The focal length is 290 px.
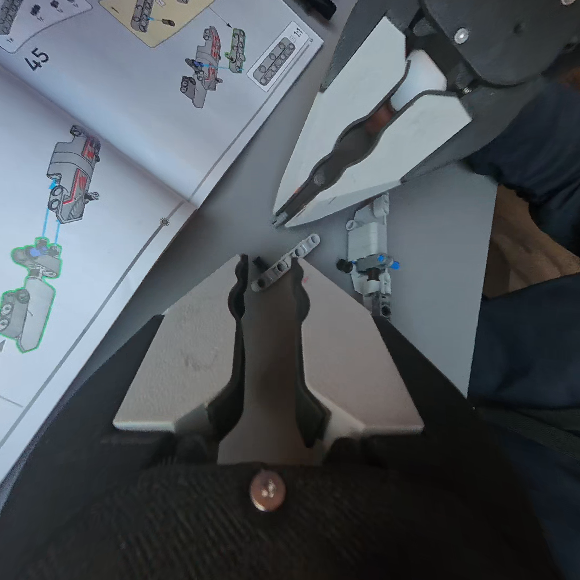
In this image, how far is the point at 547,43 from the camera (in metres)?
0.134

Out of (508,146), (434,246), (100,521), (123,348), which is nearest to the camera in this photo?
(100,521)

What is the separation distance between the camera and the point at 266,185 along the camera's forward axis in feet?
0.600

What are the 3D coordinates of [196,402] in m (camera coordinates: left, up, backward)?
(0.022, -0.026, -0.067)

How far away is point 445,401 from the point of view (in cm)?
7.2

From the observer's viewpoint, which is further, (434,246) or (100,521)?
(434,246)

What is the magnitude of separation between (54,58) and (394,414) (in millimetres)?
196

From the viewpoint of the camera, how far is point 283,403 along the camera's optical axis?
0.525 ft

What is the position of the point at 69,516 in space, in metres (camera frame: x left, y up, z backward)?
(0.038, -0.038, -0.048)

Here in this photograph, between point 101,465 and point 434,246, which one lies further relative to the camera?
point 434,246

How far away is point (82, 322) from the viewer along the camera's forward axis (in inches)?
4.19

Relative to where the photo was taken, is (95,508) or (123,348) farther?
(123,348)

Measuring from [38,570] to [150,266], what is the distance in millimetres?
94

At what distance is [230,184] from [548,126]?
29.9cm

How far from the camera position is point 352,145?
0.765 feet

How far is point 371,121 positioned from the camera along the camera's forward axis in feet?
0.709

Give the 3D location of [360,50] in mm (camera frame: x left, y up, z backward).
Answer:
(-33, 113, -139)

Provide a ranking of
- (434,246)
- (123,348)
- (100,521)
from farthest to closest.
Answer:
(434,246), (123,348), (100,521)

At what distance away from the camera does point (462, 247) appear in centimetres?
28.2

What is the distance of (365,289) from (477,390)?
0.612 ft

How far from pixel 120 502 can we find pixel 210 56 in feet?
0.743

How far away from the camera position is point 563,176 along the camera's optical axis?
1.017 feet

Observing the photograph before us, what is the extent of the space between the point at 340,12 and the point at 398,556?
35.8 centimetres
